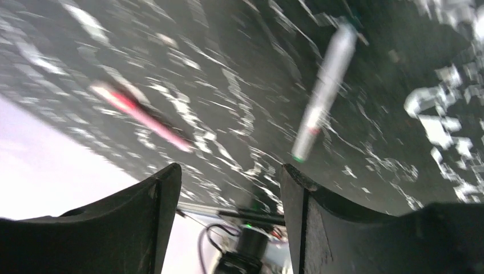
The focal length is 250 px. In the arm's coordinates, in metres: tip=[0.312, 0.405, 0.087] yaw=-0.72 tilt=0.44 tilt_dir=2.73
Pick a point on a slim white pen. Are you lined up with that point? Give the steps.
Slim white pen: at (340, 51)
Where the gripper would land: (266, 95)
Gap right in the picture ≈ 0.037 m
Gap up in the picture ≈ 0.050 m
Picture right, in the arm's axes = (cos(yaw), sin(yaw)) = (cos(-0.72), sin(-0.72)) = (0.752, -0.659)
Picture up, in the arm's axes = (-sin(yaw), cos(yaw)) = (0.659, 0.752)
Move = gap right × picture right + gap up × picture up = 0.037 × (0.752, -0.659) + 0.050 × (0.659, 0.752) = (0.061, 0.013) m
Target = tip + move = (0.312, 0.405) + (0.061, 0.013) = (0.373, 0.418) m
Distance to move = √(0.061² + 0.013²) = 0.062 m
Lined up (within 0.02 m)? 0.062 ≥ 0.02, so no
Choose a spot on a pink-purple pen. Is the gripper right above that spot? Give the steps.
Pink-purple pen: at (101, 88)
Where the gripper would land: (266, 95)
Gap right in the picture ≈ -0.170 m
Gap up in the picture ≈ -0.049 m, ignoring height (the point only appears above the landing spot because of the viewpoint)
Picture right, in the arm's axes = (cos(yaw), sin(yaw)) = (cos(-0.72), sin(-0.72)) = (0.752, -0.659)
Picture up, in the arm's axes = (-sin(yaw), cos(yaw)) = (0.659, 0.752)
Move = gap right × picture right + gap up × picture up = -0.170 × (0.752, -0.659) + (-0.049) × (0.659, 0.752) = (-0.160, 0.075) m
Target = tip + move = (0.312, 0.405) + (-0.160, 0.075) = (0.152, 0.480) m
Distance to move = √((-0.160)² + 0.075²) = 0.177 m
Lined up (within 0.02 m)? 0.177 ≥ 0.02, so no
